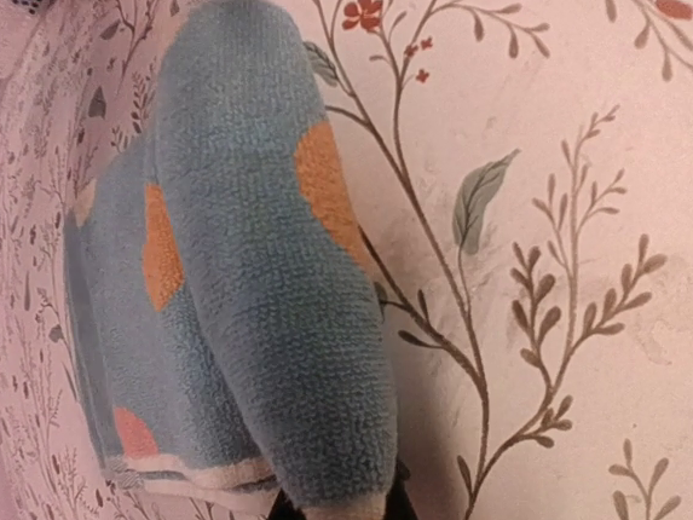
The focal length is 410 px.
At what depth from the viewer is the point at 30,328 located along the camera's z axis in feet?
0.804

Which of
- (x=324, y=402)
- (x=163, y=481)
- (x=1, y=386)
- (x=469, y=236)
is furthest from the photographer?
(x=1, y=386)

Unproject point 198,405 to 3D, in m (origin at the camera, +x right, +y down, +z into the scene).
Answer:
(-0.035, 0.035, 0.091)

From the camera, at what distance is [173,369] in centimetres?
9.5

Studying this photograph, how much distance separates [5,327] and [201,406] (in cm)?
35.0

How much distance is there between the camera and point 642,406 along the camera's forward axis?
2.76 inches

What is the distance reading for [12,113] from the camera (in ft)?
1.169

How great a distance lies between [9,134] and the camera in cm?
34.8

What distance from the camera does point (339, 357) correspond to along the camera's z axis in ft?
0.229

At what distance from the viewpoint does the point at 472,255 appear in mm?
93

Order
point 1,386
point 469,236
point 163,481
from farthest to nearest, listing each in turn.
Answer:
1. point 1,386
2. point 163,481
3. point 469,236

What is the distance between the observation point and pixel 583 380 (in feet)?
0.255

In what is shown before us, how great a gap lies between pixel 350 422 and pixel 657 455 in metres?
0.070

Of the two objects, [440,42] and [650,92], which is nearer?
[650,92]

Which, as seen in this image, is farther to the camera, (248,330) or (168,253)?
(168,253)

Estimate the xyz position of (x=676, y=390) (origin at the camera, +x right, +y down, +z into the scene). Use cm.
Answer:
(7.1, 2.8, 6.6)

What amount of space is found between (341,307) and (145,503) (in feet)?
0.540

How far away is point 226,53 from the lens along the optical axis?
3.31 inches

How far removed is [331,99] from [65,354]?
0.214 m

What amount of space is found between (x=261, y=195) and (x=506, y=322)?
60 mm

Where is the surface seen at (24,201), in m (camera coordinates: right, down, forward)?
(-0.272, -0.049, 0.274)

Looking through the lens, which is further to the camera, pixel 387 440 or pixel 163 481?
pixel 163 481

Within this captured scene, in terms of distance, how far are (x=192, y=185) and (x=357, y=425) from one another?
0.056 meters
